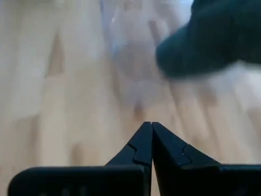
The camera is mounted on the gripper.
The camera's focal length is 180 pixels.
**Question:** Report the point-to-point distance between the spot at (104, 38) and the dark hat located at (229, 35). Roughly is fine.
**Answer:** 0.24 meters

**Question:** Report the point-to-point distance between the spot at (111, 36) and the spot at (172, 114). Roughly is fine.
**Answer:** 0.21 meters

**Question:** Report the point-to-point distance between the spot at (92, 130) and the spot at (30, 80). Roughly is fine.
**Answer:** 0.14 meters

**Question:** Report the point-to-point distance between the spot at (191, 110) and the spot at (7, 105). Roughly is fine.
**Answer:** 0.30 meters

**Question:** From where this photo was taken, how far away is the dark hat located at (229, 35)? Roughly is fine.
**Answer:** 0.20 meters

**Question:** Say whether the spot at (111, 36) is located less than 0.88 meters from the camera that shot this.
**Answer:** Yes

